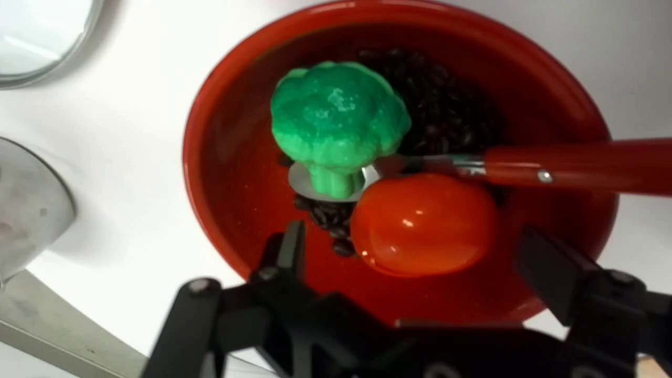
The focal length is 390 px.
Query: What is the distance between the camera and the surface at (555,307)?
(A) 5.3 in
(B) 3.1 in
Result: (A) 5.3 in
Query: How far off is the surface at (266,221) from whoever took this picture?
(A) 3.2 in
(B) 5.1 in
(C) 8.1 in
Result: (C) 8.1 in
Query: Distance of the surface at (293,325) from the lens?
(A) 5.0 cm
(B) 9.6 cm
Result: (B) 9.6 cm
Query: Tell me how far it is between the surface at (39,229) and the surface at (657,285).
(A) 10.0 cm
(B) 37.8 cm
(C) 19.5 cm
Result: (B) 37.8 cm
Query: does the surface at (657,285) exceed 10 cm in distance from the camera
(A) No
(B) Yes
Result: (B) Yes
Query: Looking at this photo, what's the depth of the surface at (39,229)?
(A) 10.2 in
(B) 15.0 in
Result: (A) 10.2 in
